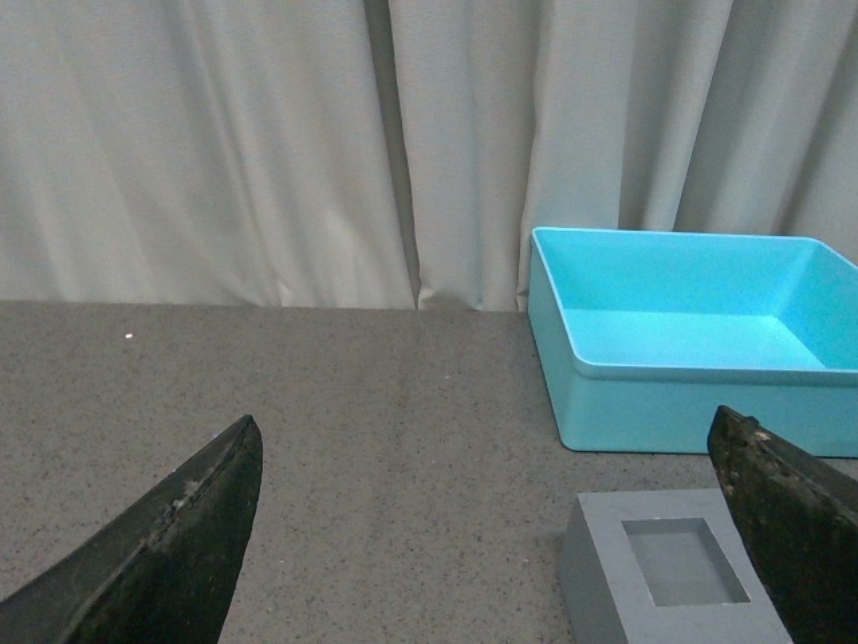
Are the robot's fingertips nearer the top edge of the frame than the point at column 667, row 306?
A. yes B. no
B

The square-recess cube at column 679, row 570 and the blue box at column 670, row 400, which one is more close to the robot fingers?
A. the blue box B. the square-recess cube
B

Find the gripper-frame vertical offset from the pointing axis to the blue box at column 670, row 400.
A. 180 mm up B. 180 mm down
B

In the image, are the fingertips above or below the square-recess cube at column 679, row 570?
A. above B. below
A

